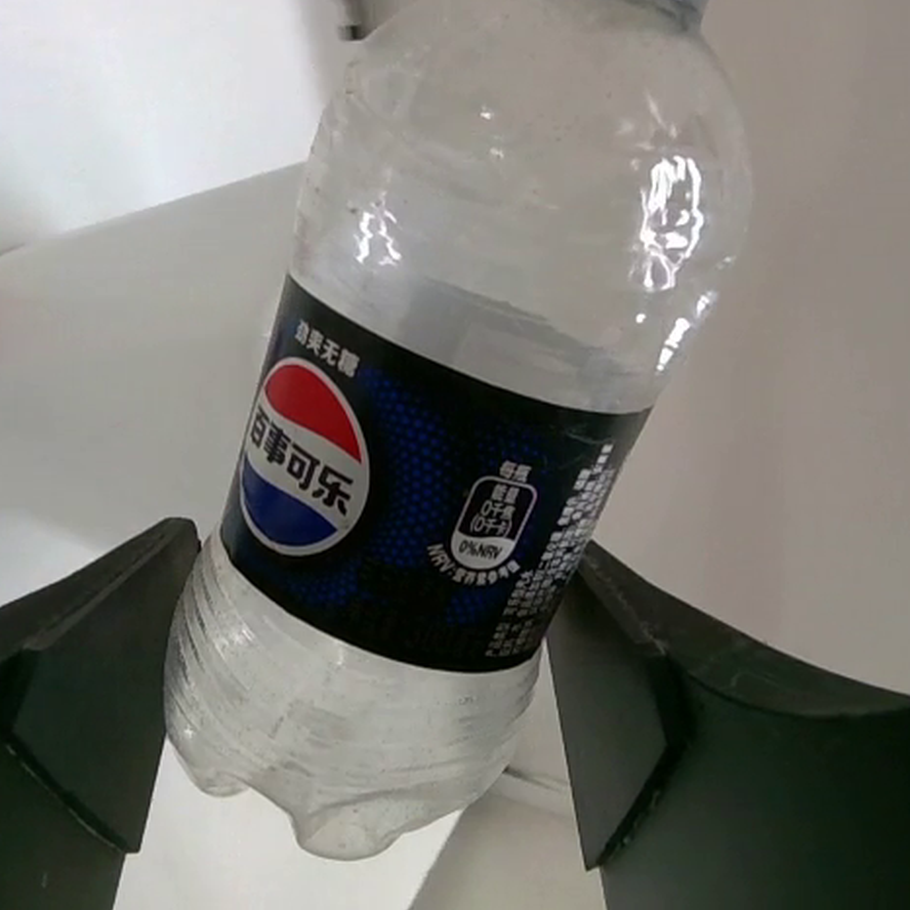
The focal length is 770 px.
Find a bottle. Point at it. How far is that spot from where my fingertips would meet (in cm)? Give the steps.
Where the fingertips would meet: at (365, 537), depth ≈ 14.9 cm
Bottle: at (528, 198), depth ≈ 8.4 cm
Forward = object depth - fingertip depth = 8.4 - 14.9 = -6.5 cm
Right of the fingertips ≈ 2.0 cm
Down from the fingertips ≈ -4.4 cm
Total distance = √(forward² + right² + down²) = √((-6.5)² + 2.0² + (-4.4)²) = 8.1 cm
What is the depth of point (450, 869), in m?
1.087
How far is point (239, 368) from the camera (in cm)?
23.8
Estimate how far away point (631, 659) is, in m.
0.090
